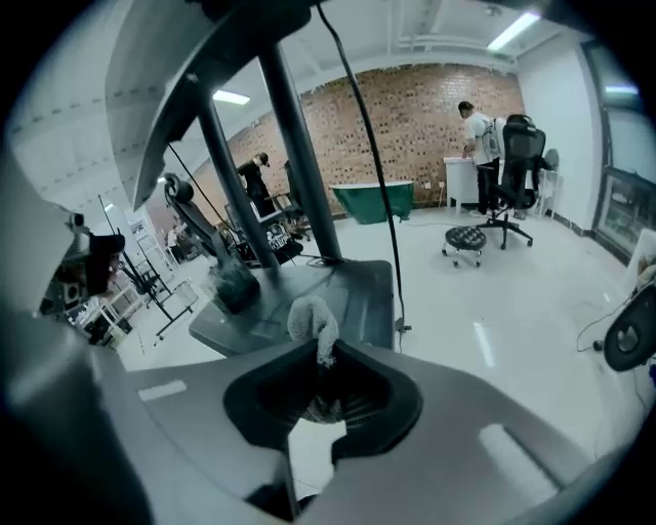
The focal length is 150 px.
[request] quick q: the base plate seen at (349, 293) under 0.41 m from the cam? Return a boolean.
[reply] true
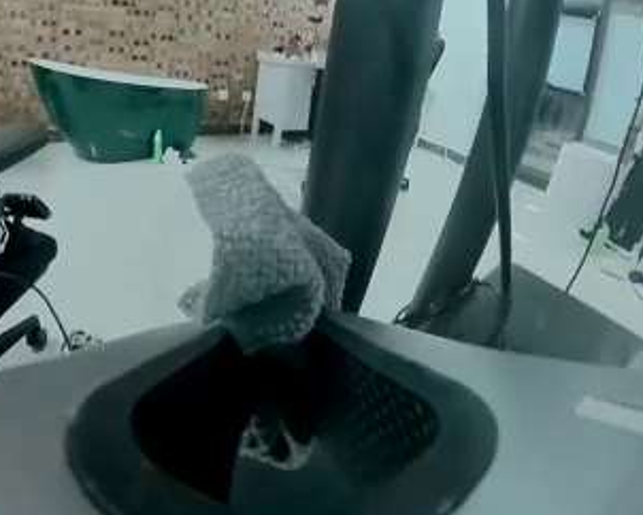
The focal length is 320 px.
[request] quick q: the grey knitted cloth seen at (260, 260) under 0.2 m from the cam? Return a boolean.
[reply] true
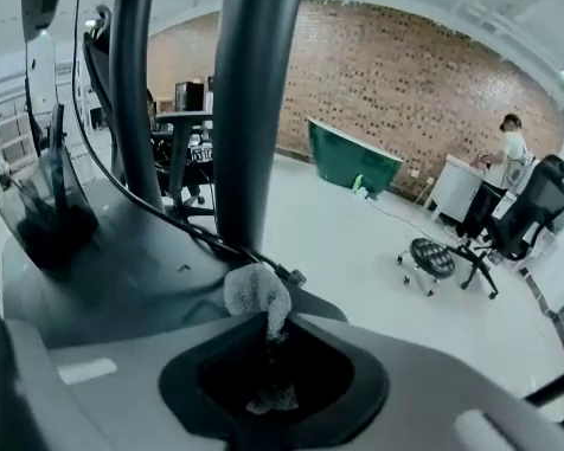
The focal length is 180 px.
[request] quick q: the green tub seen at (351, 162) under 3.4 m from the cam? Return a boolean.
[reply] true
